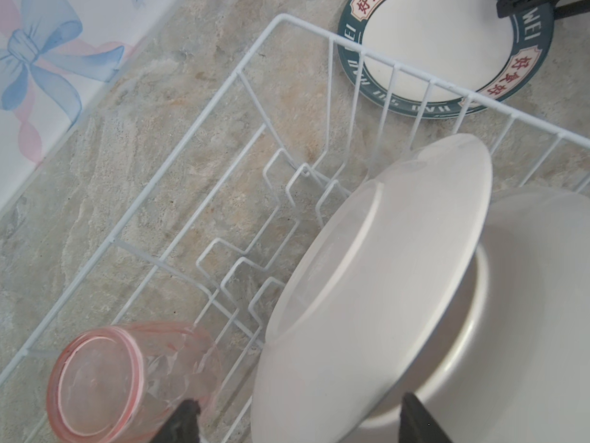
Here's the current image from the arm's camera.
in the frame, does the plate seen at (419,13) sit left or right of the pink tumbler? Right
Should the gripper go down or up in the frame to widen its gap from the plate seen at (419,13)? Down
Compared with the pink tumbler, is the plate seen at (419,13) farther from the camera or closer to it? Farther
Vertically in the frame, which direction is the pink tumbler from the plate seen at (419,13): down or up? Down
